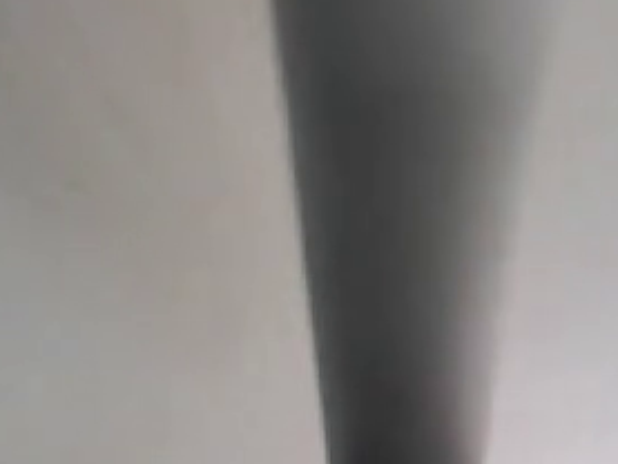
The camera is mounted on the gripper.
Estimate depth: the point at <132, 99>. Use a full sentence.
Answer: The camera sees the point at <132, 99> at a depth of 21.7 cm.
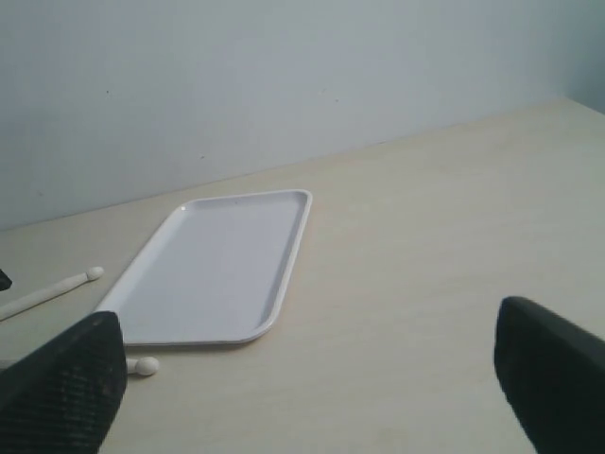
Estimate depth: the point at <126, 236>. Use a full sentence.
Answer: The camera sees the point at <126, 236> at a depth of 61.6 cm.
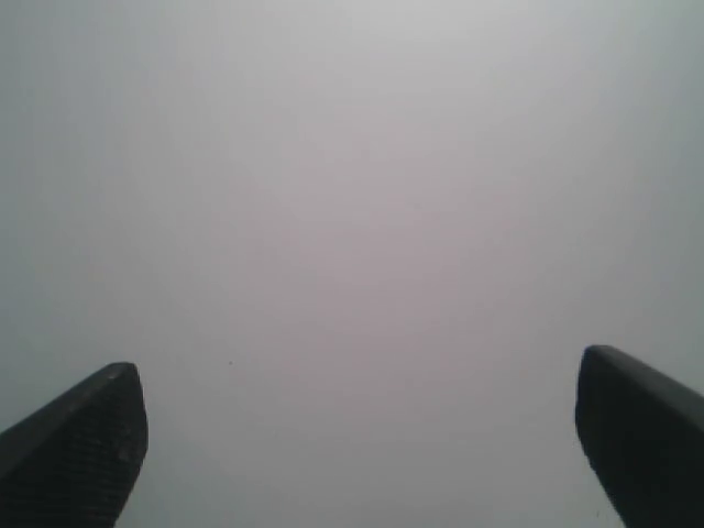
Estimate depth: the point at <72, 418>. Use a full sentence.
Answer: The camera sees the point at <72, 418> at a depth of 9.3 cm.
